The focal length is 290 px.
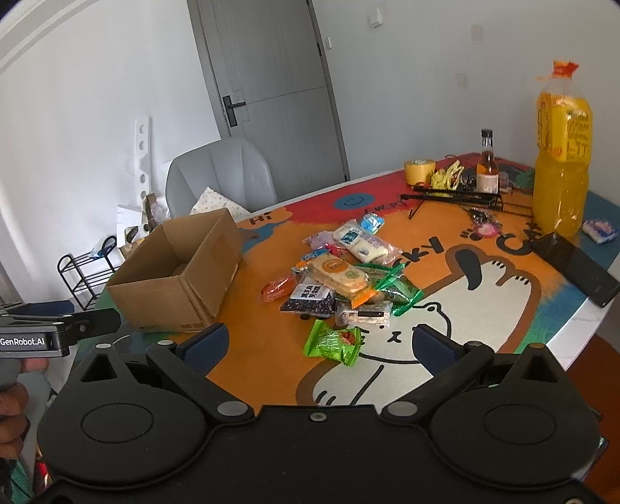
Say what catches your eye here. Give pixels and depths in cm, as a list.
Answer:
- colourful cartoon-cat table mat (484, 310): 29.8 cm

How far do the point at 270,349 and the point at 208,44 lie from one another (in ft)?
6.725

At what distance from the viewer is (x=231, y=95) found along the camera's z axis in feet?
5.585

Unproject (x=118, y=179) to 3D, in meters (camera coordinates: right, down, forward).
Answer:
(-1.441, -0.553, 1.665)

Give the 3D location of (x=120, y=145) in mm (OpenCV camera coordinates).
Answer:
(-1392, -781, 1569)

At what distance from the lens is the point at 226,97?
1700 mm

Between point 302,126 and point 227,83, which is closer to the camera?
point 227,83

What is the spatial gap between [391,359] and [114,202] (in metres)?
2.198

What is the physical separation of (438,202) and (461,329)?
13.47 inches

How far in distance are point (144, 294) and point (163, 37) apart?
79.59 inches

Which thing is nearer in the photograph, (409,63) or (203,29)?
(409,63)

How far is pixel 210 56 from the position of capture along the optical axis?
59.78 inches

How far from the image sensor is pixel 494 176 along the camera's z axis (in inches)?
19.80

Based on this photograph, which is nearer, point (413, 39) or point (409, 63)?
point (413, 39)

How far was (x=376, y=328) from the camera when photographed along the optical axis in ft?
1.047

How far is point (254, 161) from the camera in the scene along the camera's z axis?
3.766 feet

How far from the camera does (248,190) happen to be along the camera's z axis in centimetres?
119.7

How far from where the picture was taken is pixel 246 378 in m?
0.293
